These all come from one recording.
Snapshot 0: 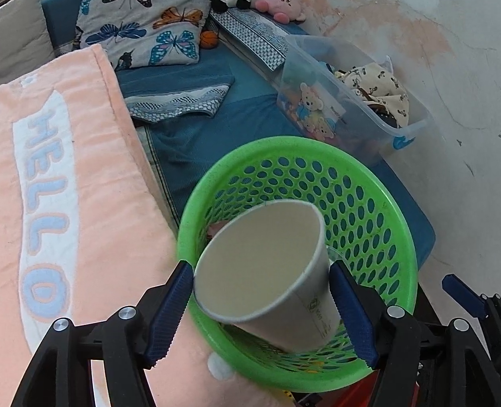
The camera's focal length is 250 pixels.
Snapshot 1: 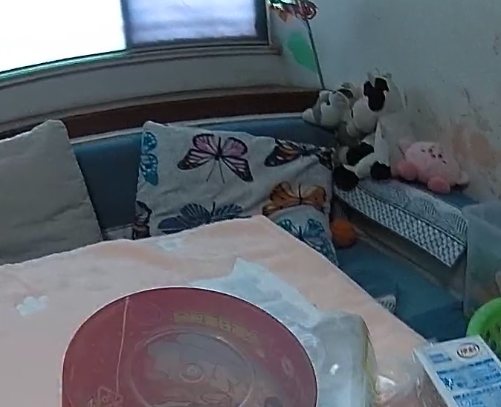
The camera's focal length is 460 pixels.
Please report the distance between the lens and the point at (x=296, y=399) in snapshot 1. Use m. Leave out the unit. 0.086
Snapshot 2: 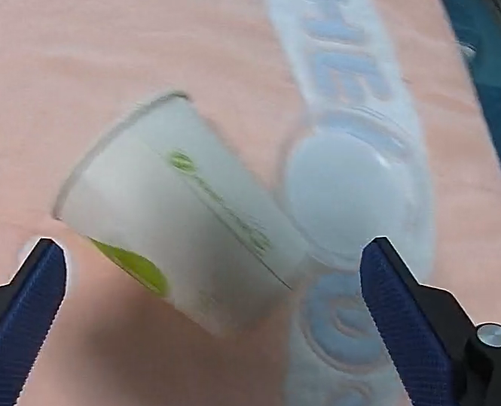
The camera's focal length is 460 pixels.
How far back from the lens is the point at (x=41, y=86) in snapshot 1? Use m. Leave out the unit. 1.802
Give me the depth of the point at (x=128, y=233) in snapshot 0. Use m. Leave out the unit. 0.191
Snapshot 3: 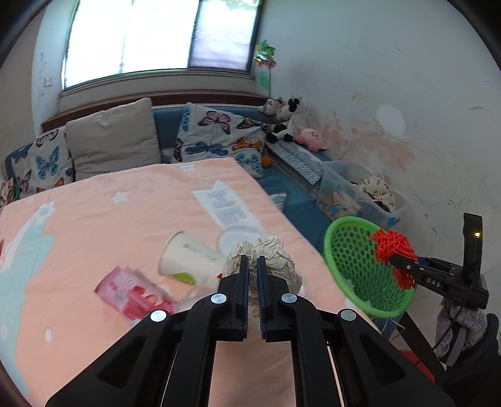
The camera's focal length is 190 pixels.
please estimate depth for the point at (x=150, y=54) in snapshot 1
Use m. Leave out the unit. 1.972
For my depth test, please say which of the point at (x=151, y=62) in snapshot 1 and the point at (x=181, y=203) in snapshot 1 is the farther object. point at (x=151, y=62) in snapshot 1
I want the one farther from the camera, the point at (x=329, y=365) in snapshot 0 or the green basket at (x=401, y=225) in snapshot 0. green basket at (x=401, y=225) in snapshot 0
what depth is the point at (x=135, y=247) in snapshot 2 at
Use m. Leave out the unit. 0.156
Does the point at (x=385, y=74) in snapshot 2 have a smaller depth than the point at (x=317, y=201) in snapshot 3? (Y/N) Y
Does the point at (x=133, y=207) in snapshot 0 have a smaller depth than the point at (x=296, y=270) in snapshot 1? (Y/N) Y
